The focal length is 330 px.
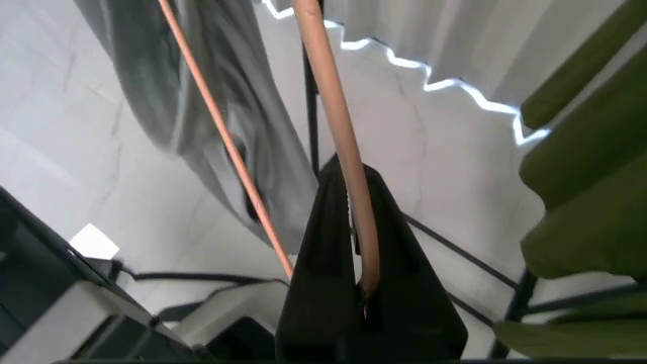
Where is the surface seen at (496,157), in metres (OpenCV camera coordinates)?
(0.655, -0.093, 1.200)

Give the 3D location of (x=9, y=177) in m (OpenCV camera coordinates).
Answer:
(-1.087, -0.016, 1.112)

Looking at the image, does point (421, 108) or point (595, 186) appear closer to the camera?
point (595, 186)

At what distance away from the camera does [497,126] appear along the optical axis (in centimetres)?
125.7

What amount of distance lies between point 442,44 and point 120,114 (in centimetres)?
126.8

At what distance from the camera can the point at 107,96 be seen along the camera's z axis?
1.302m

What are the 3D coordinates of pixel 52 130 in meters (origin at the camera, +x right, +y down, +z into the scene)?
(-1.017, -0.194, 1.207)

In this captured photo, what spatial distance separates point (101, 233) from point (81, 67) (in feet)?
2.578

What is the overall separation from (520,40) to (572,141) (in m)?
0.723

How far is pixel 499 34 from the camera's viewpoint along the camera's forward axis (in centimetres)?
108.9

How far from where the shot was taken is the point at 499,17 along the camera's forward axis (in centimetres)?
105.1

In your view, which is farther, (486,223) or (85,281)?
(486,223)

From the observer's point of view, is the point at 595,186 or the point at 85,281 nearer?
the point at 85,281

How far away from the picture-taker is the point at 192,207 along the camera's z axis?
1.101 metres

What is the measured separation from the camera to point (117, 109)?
127.5cm

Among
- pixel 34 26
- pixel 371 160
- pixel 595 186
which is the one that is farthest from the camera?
pixel 34 26

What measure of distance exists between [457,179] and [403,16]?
0.653m

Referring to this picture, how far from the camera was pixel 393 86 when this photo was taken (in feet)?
4.431

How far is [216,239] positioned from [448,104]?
40.09 inches

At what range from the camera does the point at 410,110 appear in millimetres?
1296

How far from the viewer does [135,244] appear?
103.6 centimetres

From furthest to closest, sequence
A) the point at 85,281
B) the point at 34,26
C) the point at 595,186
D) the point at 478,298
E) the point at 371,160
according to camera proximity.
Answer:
the point at 34,26 > the point at 371,160 > the point at 478,298 > the point at 595,186 > the point at 85,281

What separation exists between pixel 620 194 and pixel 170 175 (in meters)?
1.186
